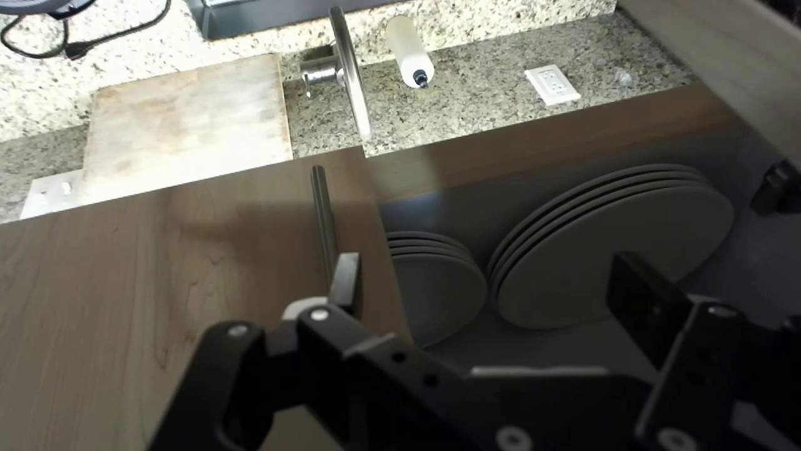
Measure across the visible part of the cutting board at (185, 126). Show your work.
True size: about 37.8 cm
Edges: (85, 148), (284, 106)
Size in the image = sqrt((284 - 85)^2 + (148 - 106)^2) = 203 px
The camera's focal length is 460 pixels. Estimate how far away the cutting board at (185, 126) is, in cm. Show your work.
Distance from the camera = focal length * true size / size in the image = 460 * 37.8 / 203 = 85.7 cm
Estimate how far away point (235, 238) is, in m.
0.395
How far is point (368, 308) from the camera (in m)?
0.344
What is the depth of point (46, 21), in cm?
82.3
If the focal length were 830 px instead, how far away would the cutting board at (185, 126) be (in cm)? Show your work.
Distance from the camera = focal length * true size / size in the image = 830 * 37.8 / 203 = 154.6 cm
